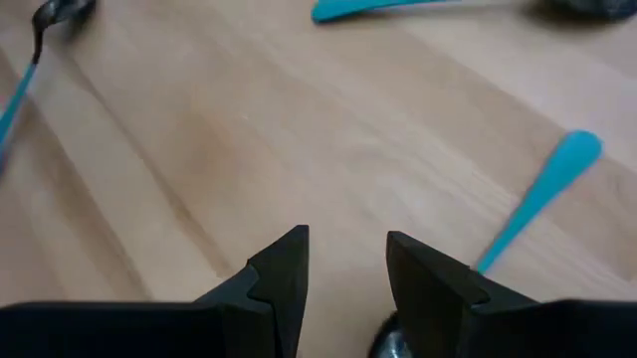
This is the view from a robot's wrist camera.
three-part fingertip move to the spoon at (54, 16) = Left by 23.8 centimetres, up by 9.2 centimetres and forward by 20.8 centimetres
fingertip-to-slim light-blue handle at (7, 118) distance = 30.7 centimetres
